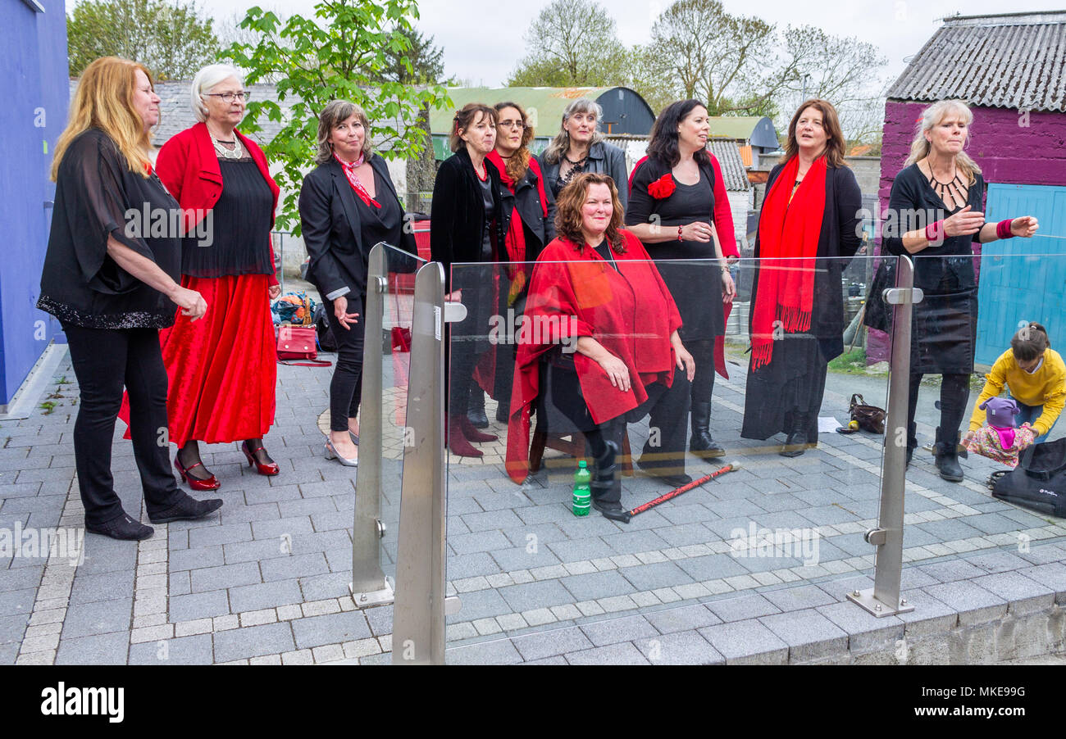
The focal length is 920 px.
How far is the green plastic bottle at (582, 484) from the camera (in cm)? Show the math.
Edges: (581, 459), (581, 516)
Real size ~ 19.6 cm
Size in pixels = 516 - 459 = 57 px
Depth = focal length * real size / size in pixels = 920 * 19.6 / 57 = 316.4 cm
